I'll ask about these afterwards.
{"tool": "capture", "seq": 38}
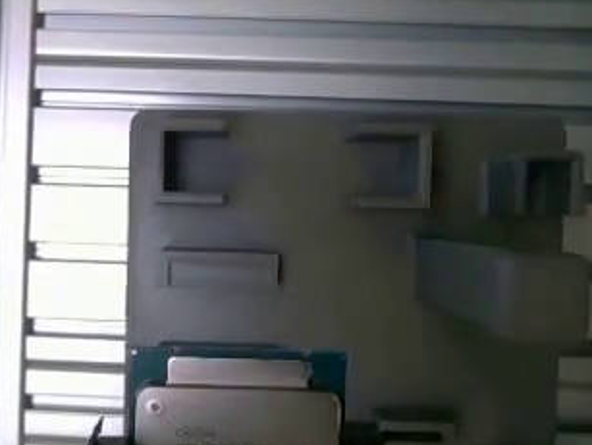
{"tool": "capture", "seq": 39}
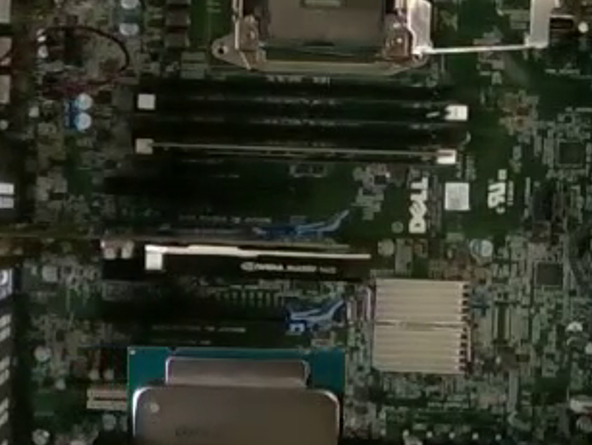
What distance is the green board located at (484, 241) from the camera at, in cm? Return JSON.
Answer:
{"result_cm": 37.8}
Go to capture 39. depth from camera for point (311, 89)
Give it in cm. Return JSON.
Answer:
{"result_cm": 37.1}
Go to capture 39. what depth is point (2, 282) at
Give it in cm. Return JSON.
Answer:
{"result_cm": 33.2}
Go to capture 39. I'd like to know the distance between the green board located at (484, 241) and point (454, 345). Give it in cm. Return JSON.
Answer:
{"result_cm": 5.2}
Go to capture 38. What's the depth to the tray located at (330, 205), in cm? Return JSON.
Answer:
{"result_cm": 39.0}
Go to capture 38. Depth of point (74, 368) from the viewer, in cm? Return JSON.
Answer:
{"result_cm": 38.4}
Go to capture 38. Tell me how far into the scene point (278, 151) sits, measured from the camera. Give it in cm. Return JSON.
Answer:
{"result_cm": 38.7}
